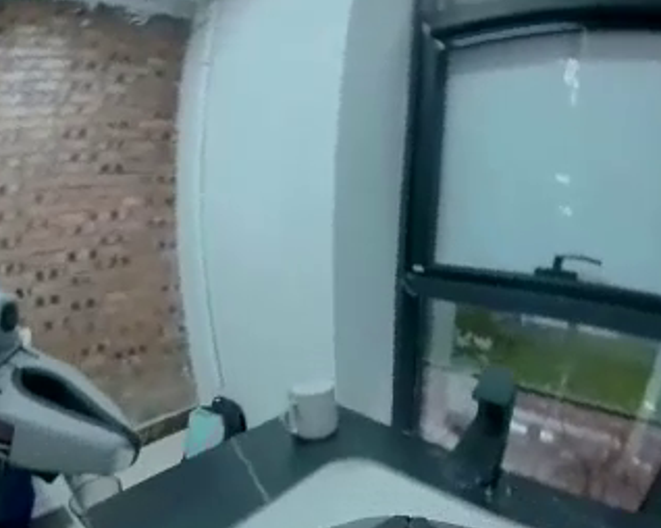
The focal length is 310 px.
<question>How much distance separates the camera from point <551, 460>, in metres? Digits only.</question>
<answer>0.780</answer>
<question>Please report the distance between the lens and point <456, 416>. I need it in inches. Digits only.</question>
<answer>43.0</answer>
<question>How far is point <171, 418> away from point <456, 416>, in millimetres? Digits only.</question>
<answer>2454</answer>
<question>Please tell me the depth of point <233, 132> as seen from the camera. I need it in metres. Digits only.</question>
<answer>1.688</answer>
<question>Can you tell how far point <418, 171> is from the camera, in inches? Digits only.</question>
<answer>44.7</answer>
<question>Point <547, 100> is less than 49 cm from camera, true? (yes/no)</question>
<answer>no</answer>
